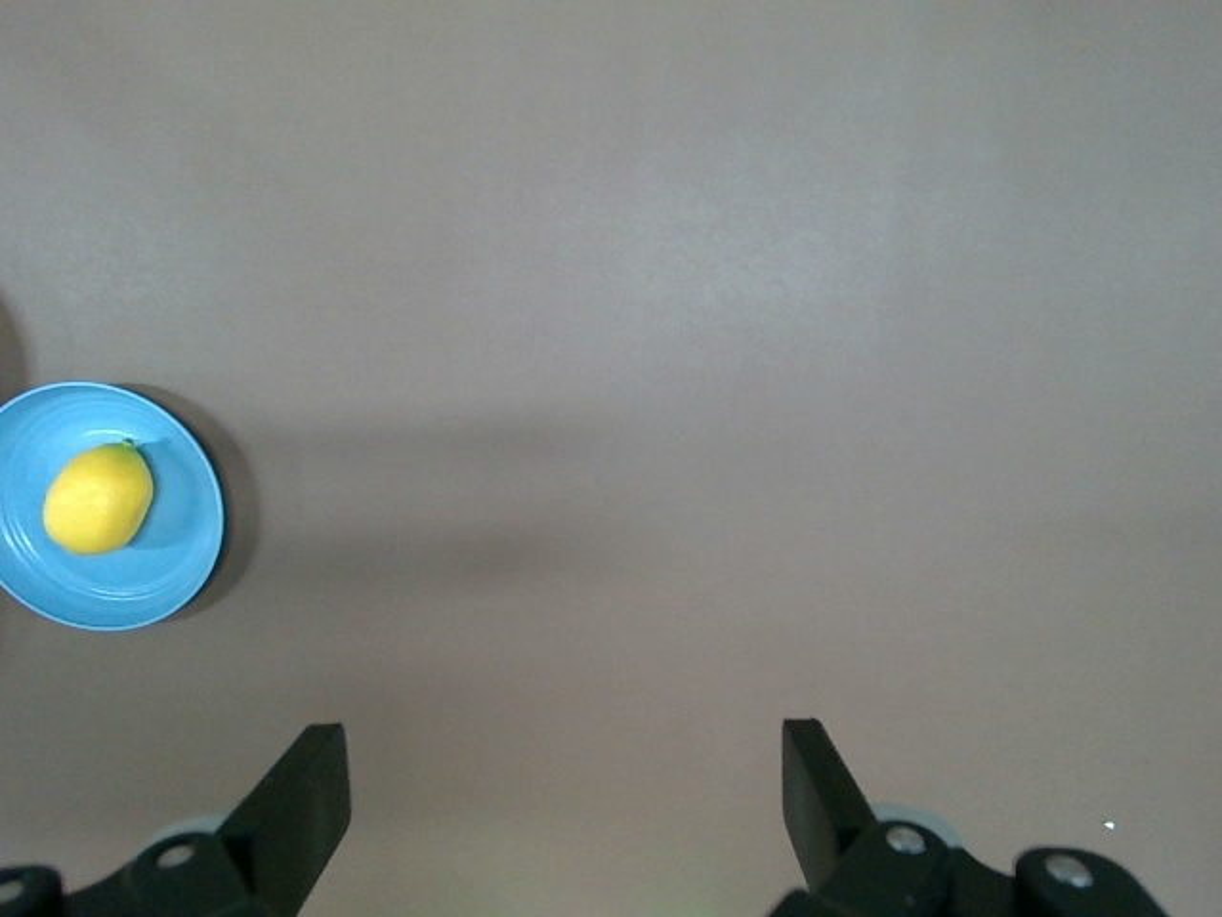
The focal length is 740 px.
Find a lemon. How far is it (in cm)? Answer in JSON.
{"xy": [98, 499], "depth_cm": 53.1}
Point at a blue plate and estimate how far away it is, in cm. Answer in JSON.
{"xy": [184, 560], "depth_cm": 58.8}
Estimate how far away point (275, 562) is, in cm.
60.5
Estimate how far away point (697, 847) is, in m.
0.655
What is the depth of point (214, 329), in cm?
57.1
